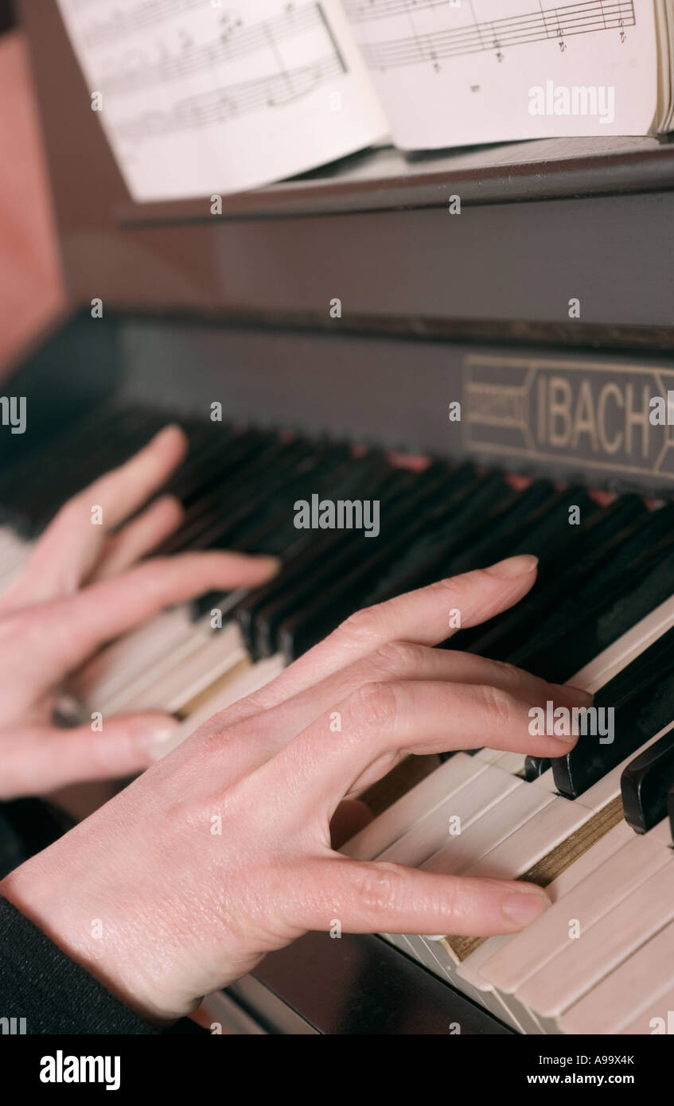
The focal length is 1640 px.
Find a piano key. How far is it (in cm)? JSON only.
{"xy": [376, 563], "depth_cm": 42.6}
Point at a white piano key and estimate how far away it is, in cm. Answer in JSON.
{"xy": [524, 859], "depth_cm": 32.5}
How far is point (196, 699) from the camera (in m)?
0.432
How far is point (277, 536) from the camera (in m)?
0.481
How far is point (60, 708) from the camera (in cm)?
48.3
